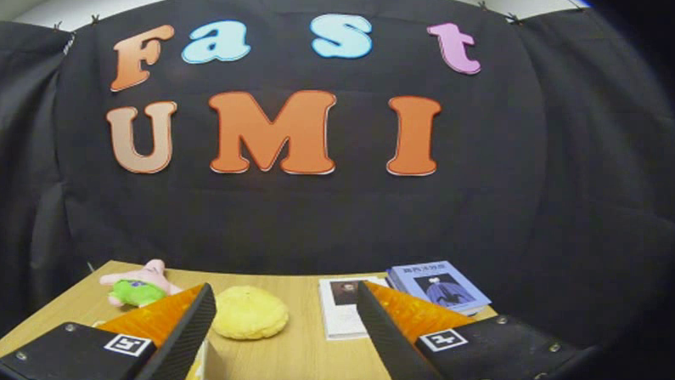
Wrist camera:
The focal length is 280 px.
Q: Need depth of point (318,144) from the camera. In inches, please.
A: 34.5 inches
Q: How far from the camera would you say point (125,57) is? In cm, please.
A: 72.5 centimetres
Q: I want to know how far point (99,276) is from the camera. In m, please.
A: 0.632 metres
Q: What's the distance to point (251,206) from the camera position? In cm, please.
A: 89.1 centimetres
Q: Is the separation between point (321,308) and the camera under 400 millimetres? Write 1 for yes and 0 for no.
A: 0
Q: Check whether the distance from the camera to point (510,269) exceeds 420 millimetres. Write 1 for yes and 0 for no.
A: 1
